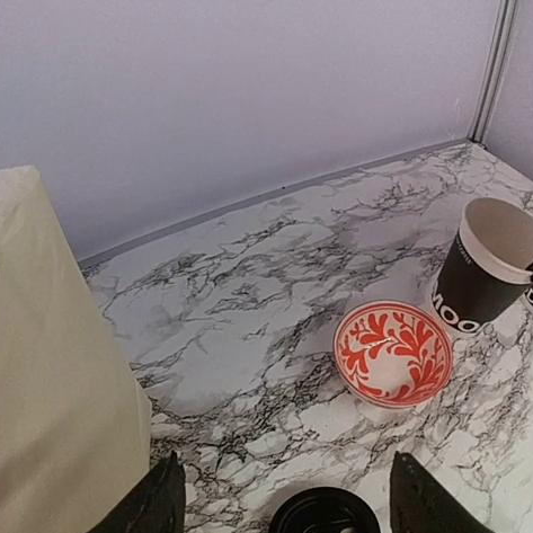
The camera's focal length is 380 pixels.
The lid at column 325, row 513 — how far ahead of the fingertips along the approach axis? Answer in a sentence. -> Counting only the direction the gripper points, the lid at column 325, row 513 is ahead of the jaw tips by 10cm.
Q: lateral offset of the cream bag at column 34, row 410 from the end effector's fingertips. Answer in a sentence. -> The lateral shift required before the jaws line up with the cream bag is 11cm left.
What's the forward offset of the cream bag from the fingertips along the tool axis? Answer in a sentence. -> The fingertips would draw even with the cream bag after a forward move of 4cm.
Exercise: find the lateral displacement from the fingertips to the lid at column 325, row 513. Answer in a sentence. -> The left-right offset of the lid at column 325, row 513 with respect to the end effector is 3cm right.
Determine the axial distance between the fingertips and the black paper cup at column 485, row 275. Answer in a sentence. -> To be level with the black paper cup at column 485, row 275, the gripper must still advance 18cm.
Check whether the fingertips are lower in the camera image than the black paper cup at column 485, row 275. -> Yes.
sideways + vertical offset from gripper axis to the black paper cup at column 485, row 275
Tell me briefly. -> The gripper should go 15cm right and 2cm down.
